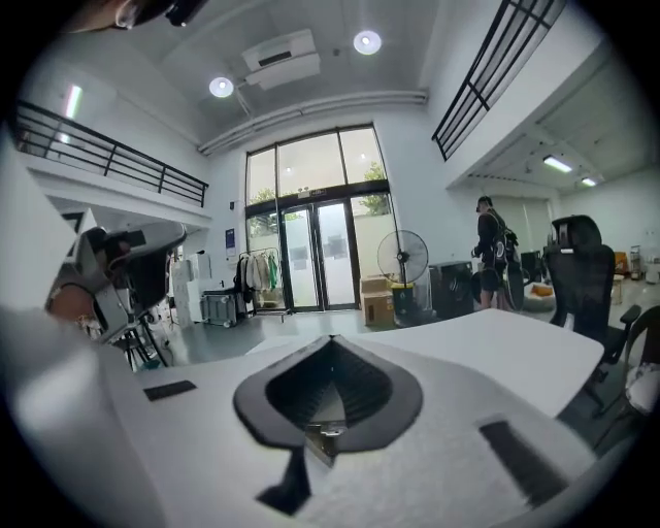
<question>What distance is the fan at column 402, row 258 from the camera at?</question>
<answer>Maybe 89.4 in.</answer>
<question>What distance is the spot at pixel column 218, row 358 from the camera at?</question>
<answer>Maybe 64.5 in.</answer>
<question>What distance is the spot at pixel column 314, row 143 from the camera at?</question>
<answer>Maybe 139.5 in.</answer>
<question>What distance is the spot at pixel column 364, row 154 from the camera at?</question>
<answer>Maybe 130.6 in.</answer>
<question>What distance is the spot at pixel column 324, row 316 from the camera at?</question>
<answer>Maybe 124.7 in.</answer>
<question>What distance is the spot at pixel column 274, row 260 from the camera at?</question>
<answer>Maybe 128.7 in.</answer>
